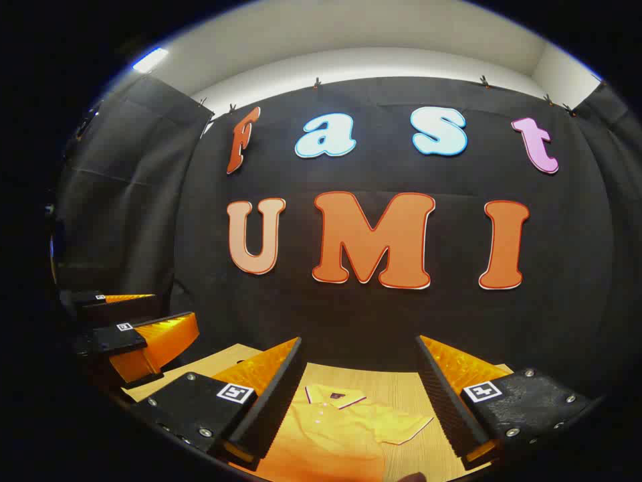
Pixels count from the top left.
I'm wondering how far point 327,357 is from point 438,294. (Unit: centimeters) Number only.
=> 44.6
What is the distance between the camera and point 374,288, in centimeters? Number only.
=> 59.4
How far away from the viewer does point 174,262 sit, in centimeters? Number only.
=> 73.9
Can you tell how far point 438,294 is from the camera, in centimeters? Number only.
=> 53.0
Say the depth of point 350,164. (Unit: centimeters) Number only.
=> 65.0
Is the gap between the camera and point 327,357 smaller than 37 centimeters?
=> no
